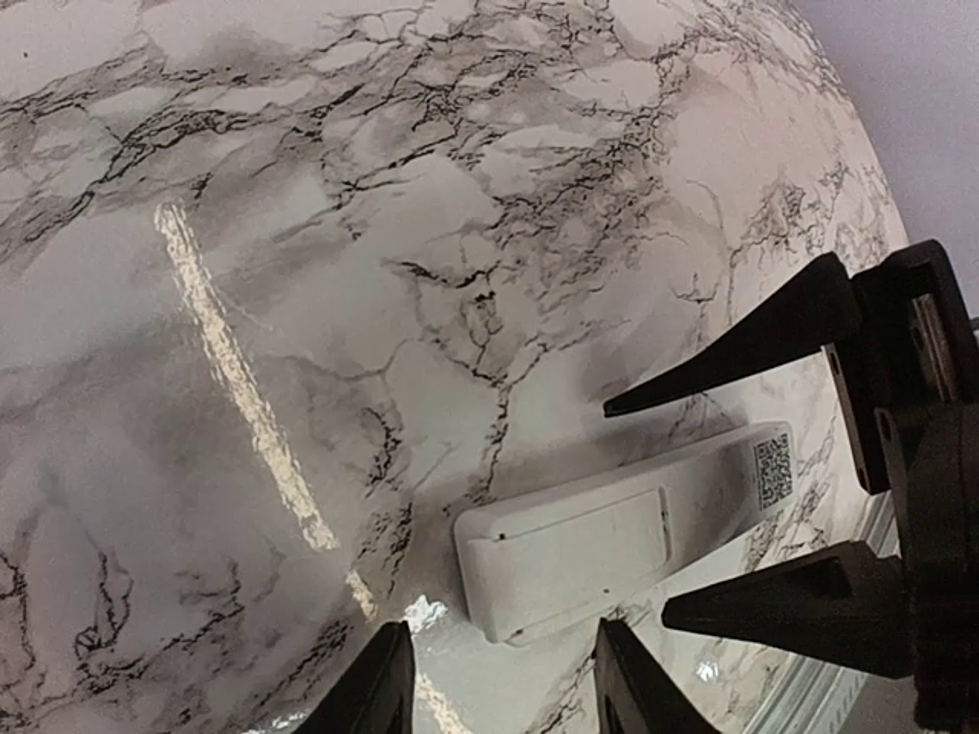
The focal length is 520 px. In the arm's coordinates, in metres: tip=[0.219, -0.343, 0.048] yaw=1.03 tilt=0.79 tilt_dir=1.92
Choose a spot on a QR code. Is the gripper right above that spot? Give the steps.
QR code: at (773, 457)
Going straight down, the gripper lands at: (425, 602)
Gap right in the picture ≈ 0.132 m
Gap up in the picture ≈ 0.034 m
Picture right, in the arm's axes = (cos(yaw), sin(yaw)) = (cos(1.03), sin(1.03)) = (0.515, 0.857)
Picture up, in the arm's axes = (-sin(yaw), cos(yaw)) = (-0.857, 0.515)
Move = gap right × picture right + gap up × picture up = 0.132 × (0.515, 0.857) + 0.034 × (-0.857, 0.515) = (0.039, 0.131) m
Target = tip + move = (0.219, -0.343) + (0.039, 0.131) = (0.258, -0.212) m
Length of the move = √(0.039² + 0.131²) = 0.137 m
Lined up (within 0.02 m)? 0.137 ≥ 0.02, so no
